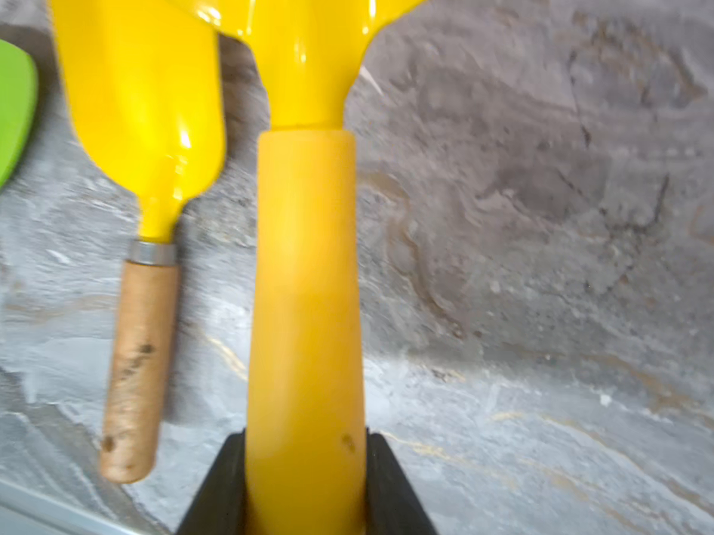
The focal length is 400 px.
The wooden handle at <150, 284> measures 2 cm across.
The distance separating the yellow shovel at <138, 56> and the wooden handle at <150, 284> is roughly 8 cm.
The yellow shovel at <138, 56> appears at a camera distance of 16 cm.
